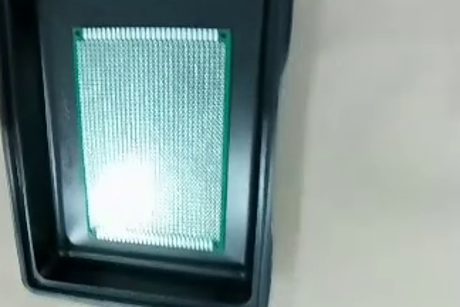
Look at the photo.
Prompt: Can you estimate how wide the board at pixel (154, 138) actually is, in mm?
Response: 79 mm

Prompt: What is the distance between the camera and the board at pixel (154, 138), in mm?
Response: 261 mm

